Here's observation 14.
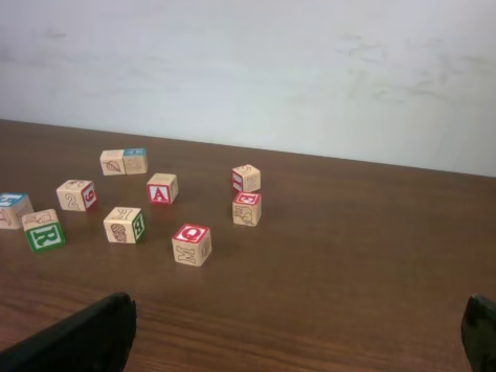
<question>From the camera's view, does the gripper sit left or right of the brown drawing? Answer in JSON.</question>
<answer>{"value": "right"}</answer>
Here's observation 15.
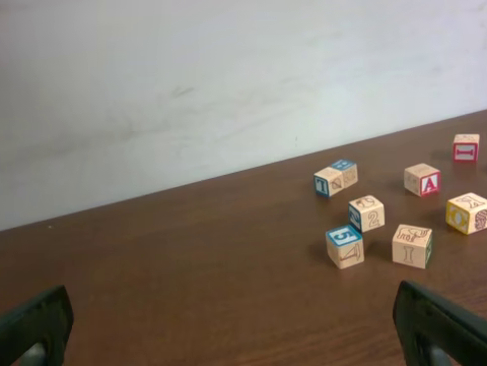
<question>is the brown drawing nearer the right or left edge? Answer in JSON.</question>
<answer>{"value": "right"}</answer>
